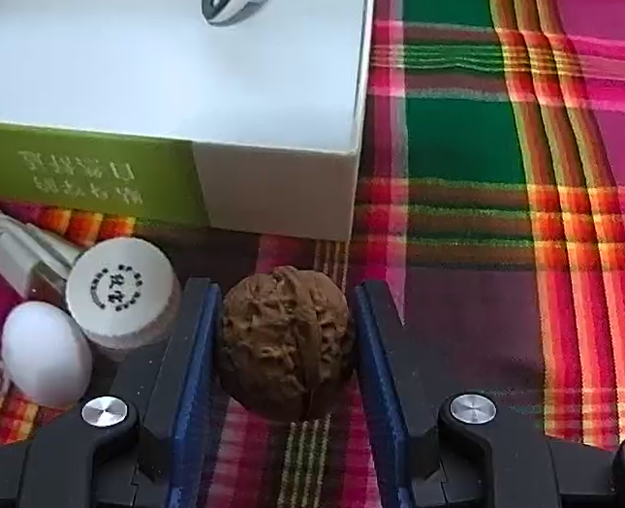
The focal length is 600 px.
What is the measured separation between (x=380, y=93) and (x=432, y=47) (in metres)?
0.032

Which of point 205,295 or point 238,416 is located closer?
point 205,295

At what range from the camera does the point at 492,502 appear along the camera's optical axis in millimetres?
67

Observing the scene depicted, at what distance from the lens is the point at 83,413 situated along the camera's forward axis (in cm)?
8.1

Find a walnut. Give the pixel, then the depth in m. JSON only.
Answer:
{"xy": [285, 341], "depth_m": 0.106}

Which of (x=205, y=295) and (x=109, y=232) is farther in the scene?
(x=109, y=232)

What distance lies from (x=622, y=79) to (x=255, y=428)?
0.174 metres

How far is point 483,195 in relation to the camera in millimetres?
168

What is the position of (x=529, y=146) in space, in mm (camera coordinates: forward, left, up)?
(177, -69, 32)

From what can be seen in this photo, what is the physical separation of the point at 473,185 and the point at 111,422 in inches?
4.92

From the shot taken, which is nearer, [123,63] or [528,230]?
[528,230]

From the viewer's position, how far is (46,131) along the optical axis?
0.433 feet

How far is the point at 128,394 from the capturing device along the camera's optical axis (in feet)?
0.290

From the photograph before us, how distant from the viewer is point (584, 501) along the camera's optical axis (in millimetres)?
73

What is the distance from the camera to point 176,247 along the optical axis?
0.159m

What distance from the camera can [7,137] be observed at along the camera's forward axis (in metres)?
0.135

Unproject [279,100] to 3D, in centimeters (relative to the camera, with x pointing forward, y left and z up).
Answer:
(18.6, 1.0, 4.9)

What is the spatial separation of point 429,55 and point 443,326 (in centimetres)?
10.3
